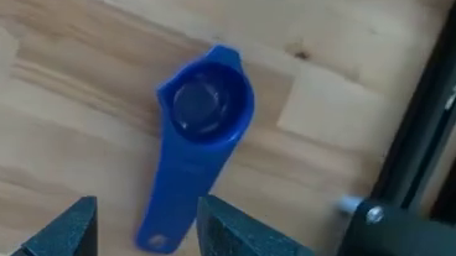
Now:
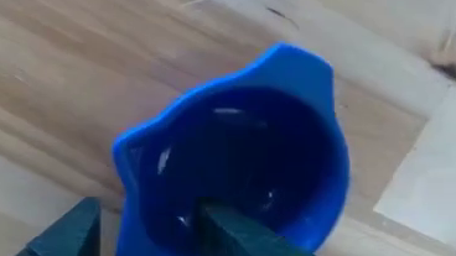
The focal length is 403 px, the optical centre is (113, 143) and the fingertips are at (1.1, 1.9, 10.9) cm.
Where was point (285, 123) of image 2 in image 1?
[220, 82]
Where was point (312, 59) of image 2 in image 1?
[233, 51]
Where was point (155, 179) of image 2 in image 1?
[174, 105]
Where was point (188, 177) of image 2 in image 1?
[186, 108]
